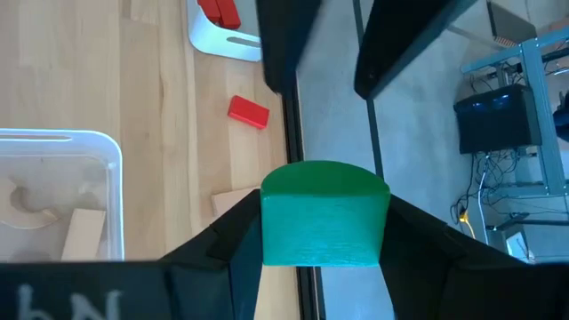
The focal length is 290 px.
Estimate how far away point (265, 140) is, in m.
0.461
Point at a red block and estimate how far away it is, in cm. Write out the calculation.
Location: (245, 111)
Edge pixels: (231, 105), (268, 120)
Span in the image = √((268 - 231)² + (120 - 105)²) = 40 px
Physical span ≈ 6.1 cm
Depth = focal length × physical span / span in the image = 290 × 6.1 / 40 = 44.2 cm
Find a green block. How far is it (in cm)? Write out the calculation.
Location: (324, 198)
Edge pixels: (261, 213), (386, 213)
Span in the image = 386 - 261 = 125 px
Physical span ≈ 3.8 cm
Depth = focal length × physical span / span in the image = 290 × 3.8 / 125 = 8.8 cm
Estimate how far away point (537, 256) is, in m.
2.370
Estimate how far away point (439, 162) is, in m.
2.208
